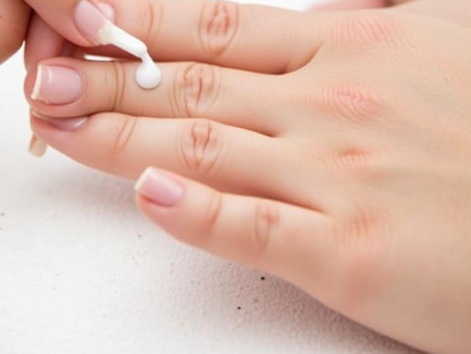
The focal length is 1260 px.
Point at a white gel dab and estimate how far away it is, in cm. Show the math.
Pixel: (135, 49)
Edges: (105, 23), (159, 82)
Span in pixels = sqrt((159 - 105)**2 + (82 - 23)**2) = 80 px
True span ~ 1.9 cm
Distance = focal length * true span / span in pixels = 1260 * 1.9 / 80 = 29.9 cm
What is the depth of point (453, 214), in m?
0.267
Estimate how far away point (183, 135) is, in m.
0.285
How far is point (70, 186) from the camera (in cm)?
30.0
